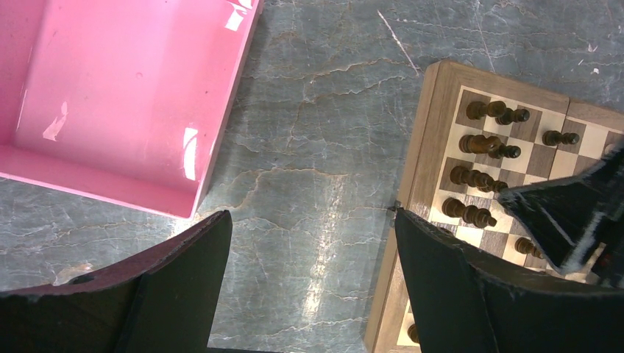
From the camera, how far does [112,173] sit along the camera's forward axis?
0.821 feet

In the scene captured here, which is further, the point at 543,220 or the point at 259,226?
the point at 259,226

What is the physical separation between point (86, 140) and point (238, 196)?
0.123 metres

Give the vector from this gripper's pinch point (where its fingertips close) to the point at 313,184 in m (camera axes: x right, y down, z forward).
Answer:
(-0.001, -0.012, 0.142)

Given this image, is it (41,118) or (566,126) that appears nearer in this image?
(41,118)

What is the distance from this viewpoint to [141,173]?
10.04 inches

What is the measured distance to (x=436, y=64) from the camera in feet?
0.918

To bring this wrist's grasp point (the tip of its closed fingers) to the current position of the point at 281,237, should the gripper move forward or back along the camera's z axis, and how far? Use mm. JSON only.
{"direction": "forward", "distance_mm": 142}

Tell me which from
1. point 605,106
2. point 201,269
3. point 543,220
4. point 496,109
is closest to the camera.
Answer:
point 201,269

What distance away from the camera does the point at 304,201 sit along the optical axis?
0.291m

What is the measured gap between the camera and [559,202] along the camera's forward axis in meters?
0.214

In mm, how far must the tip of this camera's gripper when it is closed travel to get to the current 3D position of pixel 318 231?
153

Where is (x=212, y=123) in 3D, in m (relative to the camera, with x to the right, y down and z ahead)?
(-0.086, -0.044, 0.261)

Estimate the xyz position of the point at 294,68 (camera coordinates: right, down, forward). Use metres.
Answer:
(-0.019, -0.093, 0.273)

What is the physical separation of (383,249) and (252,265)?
128 mm

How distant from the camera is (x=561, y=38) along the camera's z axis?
324mm

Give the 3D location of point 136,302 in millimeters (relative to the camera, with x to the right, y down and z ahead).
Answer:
(-40, 28, 70)

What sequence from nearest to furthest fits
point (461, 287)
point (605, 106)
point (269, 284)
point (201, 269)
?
point (461, 287)
point (201, 269)
point (269, 284)
point (605, 106)

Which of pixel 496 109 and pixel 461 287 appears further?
pixel 496 109

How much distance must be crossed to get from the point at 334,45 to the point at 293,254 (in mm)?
192

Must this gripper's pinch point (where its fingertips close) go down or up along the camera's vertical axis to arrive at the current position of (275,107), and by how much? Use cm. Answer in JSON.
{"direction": "up", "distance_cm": 7.9}

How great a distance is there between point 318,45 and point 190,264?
0.750 ft

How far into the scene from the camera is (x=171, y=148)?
0.257m

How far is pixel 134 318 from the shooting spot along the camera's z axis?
6.9cm

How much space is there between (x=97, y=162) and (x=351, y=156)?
8.25 inches

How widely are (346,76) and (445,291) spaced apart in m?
0.227

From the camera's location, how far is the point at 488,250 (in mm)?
312
